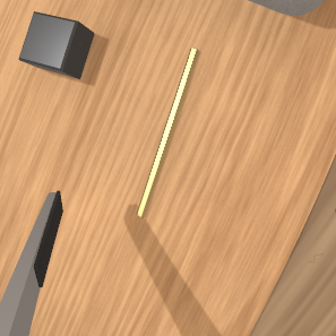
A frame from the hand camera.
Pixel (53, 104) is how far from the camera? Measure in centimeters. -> It's roughly 16.9cm from the lens.
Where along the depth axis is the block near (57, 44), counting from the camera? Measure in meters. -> It's about 0.150m away.
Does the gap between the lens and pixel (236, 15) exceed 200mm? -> No
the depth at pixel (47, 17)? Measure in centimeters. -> Approximately 15.0cm.
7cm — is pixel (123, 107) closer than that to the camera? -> No
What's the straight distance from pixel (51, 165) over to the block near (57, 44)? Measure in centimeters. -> 4.5cm
